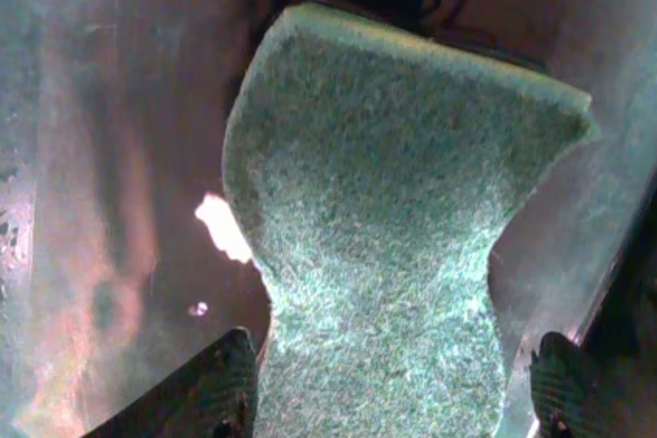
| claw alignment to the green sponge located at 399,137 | 0.2 cm to the right, 3.7 cm up. |
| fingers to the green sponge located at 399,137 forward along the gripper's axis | 1.9 cm. |
